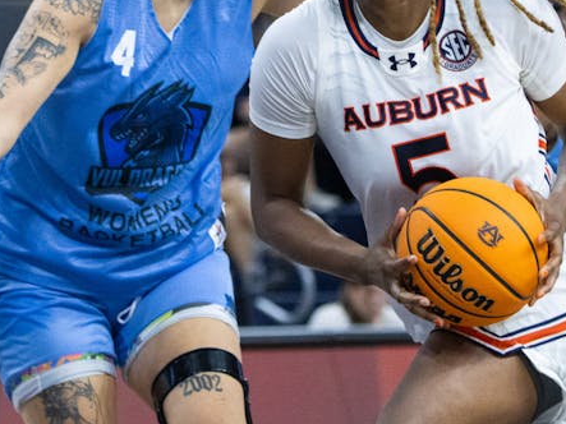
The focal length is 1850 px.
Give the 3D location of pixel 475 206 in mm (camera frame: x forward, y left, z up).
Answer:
(3913, -406, 12)

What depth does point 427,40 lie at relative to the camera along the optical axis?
4.12 meters

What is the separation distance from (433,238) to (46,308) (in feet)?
3.35

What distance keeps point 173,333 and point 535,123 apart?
98 cm

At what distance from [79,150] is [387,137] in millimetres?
748

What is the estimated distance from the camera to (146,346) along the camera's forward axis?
442cm

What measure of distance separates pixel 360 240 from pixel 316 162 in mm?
738

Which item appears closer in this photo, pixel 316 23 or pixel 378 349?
pixel 316 23

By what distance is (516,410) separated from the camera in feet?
13.2

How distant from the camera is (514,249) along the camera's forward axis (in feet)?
12.7

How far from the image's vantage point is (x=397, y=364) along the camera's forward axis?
839 cm

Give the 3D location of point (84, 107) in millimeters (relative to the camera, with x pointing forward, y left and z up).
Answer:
(4308, 463, 243)

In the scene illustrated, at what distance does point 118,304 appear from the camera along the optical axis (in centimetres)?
446

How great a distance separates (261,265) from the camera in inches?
447

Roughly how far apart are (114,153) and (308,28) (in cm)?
56

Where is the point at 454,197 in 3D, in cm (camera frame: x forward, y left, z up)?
(394, -36, 3)

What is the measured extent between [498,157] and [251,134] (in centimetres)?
60

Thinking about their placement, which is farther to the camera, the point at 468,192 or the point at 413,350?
the point at 413,350

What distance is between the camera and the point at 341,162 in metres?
4.32

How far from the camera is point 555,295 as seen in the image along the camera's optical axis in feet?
13.5

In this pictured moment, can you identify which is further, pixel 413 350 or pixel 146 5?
pixel 413 350
